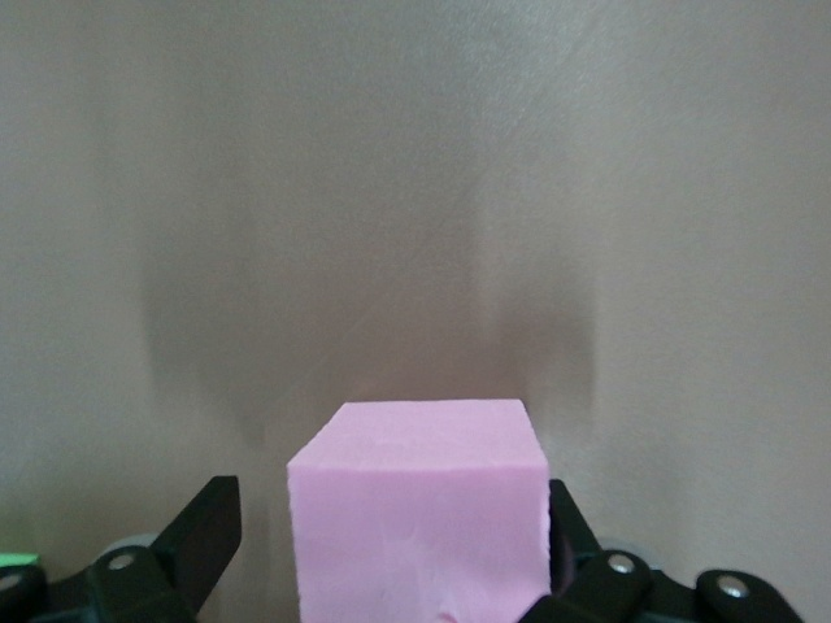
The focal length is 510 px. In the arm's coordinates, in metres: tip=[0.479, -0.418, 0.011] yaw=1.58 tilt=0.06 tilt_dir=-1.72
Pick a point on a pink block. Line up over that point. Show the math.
Pink block: pixel (420, 499)
Spot straight below the gripper: (388, 507)
Error right in the image ≈ 0.014 m
Error up in the image ≈ 0.023 m
Image right, in the arm's axes = (cos(yaw), sin(yaw)) = (cos(1.58), sin(1.58)) = (-0.009, 1.000)
Image up, in the arm's axes = (-sin(yaw), cos(yaw)) = (-1.000, -0.009)
Move = error right × image right + error up × image up = 0.014 × (-0.009, 1.000) + 0.023 × (-1.000, -0.009) = (-0.023, 0.014) m
New position = tip + move = (0.479, -0.418) + (-0.023, 0.014) = (0.456, -0.404) m
Distance to move = √((-0.023)² + 0.014²) = 0.027 m
Lined up already (within 0.02 m)? 0.027 ≥ 0.02, so no
